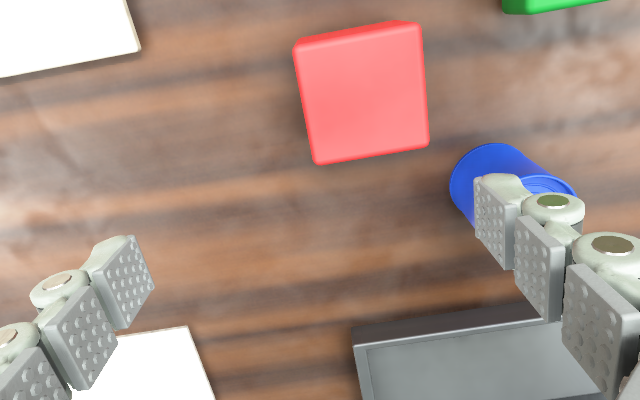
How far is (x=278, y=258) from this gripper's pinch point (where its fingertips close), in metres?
0.165

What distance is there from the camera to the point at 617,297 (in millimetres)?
80

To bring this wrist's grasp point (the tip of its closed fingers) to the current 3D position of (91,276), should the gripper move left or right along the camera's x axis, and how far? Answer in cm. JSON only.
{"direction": "left", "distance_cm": 6.4}

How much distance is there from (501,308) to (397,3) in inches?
9.10

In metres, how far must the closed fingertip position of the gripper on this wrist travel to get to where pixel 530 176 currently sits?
0.138

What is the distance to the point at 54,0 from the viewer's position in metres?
0.232

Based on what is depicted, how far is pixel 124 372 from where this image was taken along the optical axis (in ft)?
1.138

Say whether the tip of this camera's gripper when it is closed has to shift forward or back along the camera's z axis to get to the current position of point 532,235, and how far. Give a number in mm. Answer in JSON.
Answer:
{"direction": "back", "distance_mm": 44}

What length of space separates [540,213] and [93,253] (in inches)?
5.31

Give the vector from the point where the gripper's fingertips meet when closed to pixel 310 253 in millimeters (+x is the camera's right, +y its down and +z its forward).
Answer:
(-2, 27, 159)

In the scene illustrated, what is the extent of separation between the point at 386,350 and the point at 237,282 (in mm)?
129

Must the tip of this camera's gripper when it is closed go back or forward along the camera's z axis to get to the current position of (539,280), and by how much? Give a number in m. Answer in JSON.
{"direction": "back", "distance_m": 0.045}

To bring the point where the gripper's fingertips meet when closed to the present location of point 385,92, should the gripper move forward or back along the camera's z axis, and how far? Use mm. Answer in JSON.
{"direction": "forward", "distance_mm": 59}

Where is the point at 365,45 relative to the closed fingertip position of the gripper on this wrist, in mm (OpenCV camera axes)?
(26, -84, 50)

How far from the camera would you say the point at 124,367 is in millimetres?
345

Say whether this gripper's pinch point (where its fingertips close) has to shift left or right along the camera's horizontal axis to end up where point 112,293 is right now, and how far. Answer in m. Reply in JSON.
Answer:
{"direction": "left", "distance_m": 0.058}

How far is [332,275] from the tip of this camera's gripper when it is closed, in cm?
17.3

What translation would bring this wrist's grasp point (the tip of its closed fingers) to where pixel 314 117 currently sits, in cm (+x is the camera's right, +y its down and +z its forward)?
(0.2, -5.3, 6.3)

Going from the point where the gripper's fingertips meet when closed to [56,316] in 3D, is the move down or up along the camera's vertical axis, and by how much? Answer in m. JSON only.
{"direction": "down", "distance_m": 0.018}

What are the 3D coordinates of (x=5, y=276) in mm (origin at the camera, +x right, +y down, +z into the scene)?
(-231, 56, 313)
